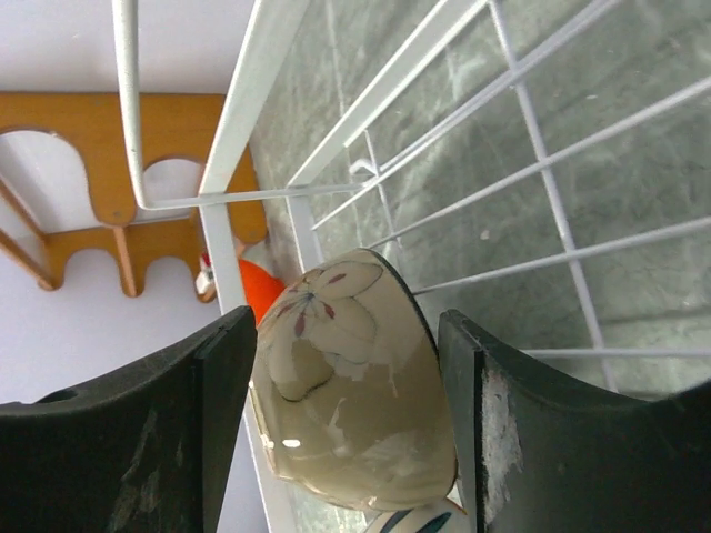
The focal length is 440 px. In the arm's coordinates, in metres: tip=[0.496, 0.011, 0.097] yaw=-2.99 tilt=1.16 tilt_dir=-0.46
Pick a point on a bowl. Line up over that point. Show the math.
Bowl: pixel (349, 400)
Where the gripper would land: (367, 309)
Offset right in the image ~ 0.013 m (measured in the arm's xy plane; from this camera angle, the point appears left of the landing spot)
Offset up in the image ~ -0.024 m
Image right, in the arm's axes = (cos(yaw), sin(yaw)) = (cos(-2.99), sin(-2.99)) = (-0.989, -0.151)
Image up, in the arm's axes = (-sin(yaw), cos(yaw)) = (0.151, -0.989)
Move = offset right * image right + offset up * image up = 0.013 * (-0.989, -0.151) + (-0.024) * (0.151, -0.989) = (-0.016, 0.022) m
Goal = tip + move = (0.496, 0.011) + (-0.016, 0.022) = (0.480, 0.033) m
Distance to move = sqrt((-0.016)**2 + 0.022**2) = 0.027 m
Lined up to begin with (within 0.02 m)? 0.027 >= 0.02, so no
